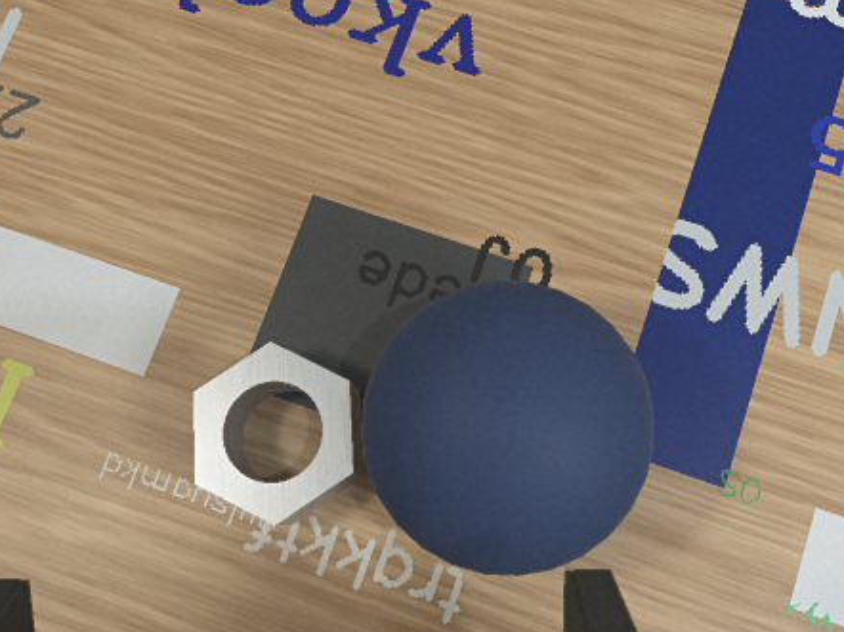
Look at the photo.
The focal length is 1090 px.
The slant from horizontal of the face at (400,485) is 55°.
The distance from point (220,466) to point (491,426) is 0.081 meters.
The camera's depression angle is 78°.
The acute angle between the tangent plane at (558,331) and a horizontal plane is 37°.
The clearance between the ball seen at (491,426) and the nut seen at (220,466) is 0.006 meters.
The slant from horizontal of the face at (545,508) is 37°.
